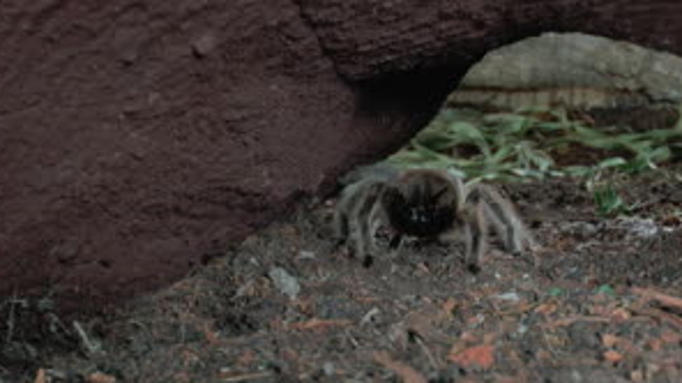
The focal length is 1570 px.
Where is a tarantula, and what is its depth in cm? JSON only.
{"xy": [427, 211], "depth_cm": 77.9}
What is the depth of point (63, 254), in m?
0.69
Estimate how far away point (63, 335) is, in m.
0.69
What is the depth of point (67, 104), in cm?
65.7
